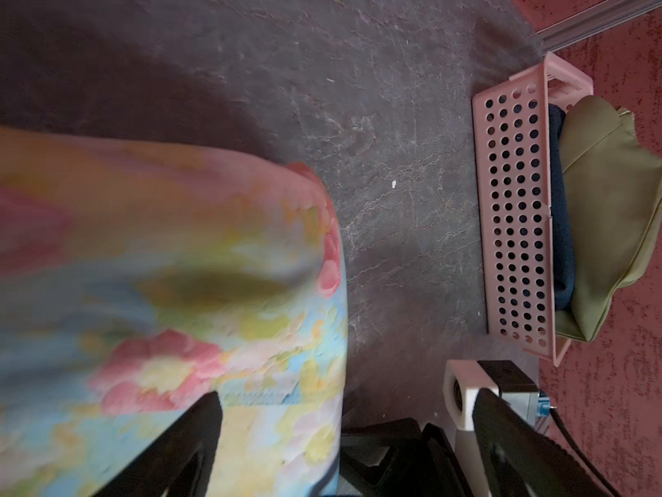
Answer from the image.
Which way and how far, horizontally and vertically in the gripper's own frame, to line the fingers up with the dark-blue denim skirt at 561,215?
right: 9.3 inches, down: 0.9 inches

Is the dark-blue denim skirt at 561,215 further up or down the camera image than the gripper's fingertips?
up

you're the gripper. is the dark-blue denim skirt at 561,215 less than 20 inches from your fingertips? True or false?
true

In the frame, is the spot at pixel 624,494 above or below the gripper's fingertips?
below

